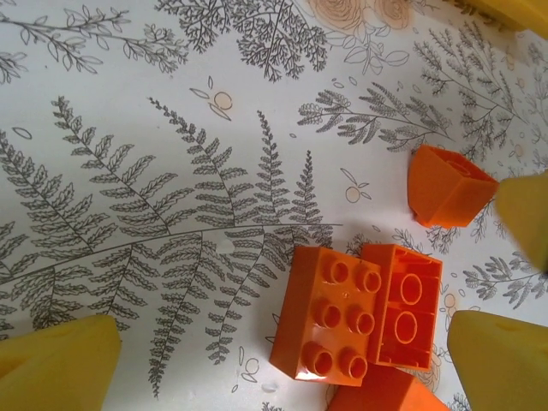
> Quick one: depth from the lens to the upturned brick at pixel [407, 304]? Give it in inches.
approximately 5.5 inches
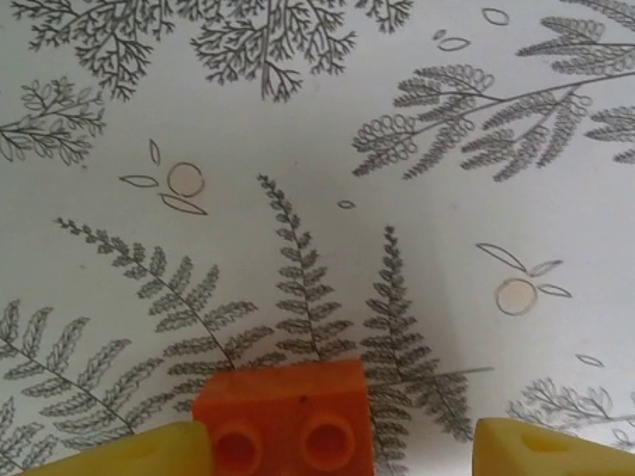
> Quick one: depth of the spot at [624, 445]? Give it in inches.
approximately 4.6 inches
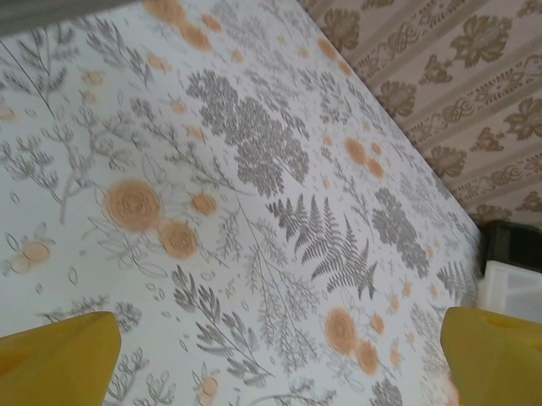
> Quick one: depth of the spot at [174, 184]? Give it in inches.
approximately 10.4 inches
